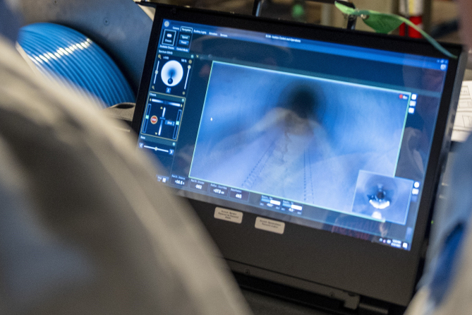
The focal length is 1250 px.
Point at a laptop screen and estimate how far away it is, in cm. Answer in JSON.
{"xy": [293, 125], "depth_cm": 154.1}
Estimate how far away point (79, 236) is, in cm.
98.3
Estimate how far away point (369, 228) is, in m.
1.50
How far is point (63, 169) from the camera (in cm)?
99.1
